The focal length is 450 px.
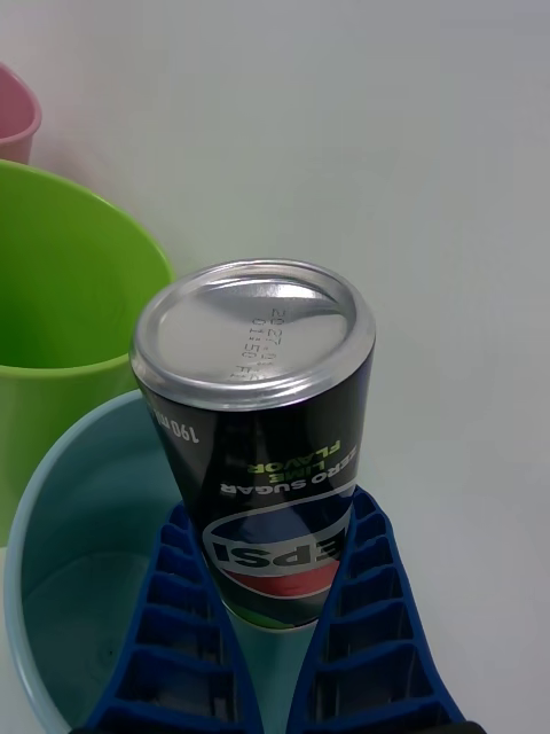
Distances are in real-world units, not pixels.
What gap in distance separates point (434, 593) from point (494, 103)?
31.8 centimetres

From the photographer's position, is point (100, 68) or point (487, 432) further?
point (100, 68)

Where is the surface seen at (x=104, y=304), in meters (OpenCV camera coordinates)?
(-0.125, -0.050, 0.341)

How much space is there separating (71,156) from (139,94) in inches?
4.19

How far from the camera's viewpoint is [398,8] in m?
0.236

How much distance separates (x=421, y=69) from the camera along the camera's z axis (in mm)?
240

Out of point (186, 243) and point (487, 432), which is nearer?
point (487, 432)

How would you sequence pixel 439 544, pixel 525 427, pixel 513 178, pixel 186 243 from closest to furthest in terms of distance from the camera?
pixel 513 178 → pixel 525 427 → pixel 439 544 → pixel 186 243

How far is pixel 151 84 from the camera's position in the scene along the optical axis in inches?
13.33

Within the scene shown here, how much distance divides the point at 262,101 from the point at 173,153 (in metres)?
0.088

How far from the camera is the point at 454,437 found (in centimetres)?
29.6

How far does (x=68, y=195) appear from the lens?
0.299 m

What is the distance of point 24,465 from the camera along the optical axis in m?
0.242

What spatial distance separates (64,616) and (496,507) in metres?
0.309

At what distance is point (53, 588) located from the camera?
31.9 cm

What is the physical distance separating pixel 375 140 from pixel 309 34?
74 mm

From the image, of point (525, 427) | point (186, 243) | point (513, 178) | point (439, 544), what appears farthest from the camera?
point (186, 243)

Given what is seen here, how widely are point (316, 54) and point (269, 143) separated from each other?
0.188 ft

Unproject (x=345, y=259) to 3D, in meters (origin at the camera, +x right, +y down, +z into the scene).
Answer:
(0.049, -0.072, 0.292)

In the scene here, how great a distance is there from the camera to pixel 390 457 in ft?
1.046

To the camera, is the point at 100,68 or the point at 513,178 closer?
the point at 513,178

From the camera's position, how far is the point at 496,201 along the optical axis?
9.64 inches

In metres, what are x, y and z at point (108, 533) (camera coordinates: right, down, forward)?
(-0.117, 0.118, 0.323)
